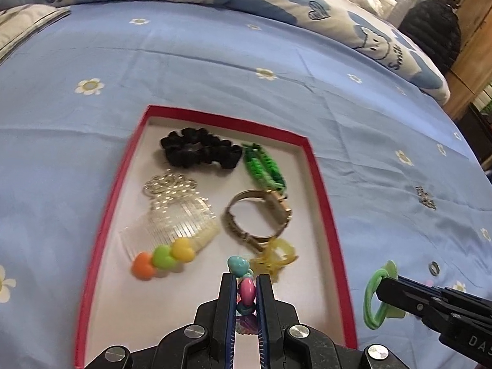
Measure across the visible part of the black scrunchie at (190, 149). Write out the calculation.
Physical span ≈ 9.0 cm
Edge pixels: (161, 146), (242, 149)
Apparent span = √((242 - 161)² + (149 - 146)²) = 81 px
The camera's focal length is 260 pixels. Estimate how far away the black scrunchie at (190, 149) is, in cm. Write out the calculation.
Depth = focal length × physical span / apparent span = 260 × 9.0 / 81 = 28.9 cm
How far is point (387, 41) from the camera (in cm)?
76.0
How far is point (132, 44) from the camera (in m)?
0.391
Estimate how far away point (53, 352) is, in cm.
13.2
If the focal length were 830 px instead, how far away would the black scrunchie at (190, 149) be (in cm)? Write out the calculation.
Depth = focal length × physical span / apparent span = 830 × 9.0 / 81 = 92.2 cm
